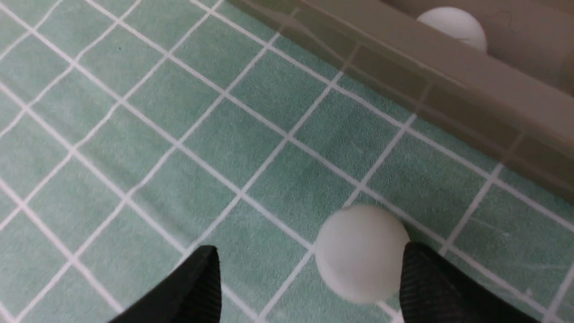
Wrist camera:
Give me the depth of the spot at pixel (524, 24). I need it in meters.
0.22
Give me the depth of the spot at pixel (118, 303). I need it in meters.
0.20
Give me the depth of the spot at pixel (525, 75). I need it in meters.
0.12
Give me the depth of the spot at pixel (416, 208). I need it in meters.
0.19
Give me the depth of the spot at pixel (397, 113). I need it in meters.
0.21
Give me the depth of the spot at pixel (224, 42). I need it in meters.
0.25
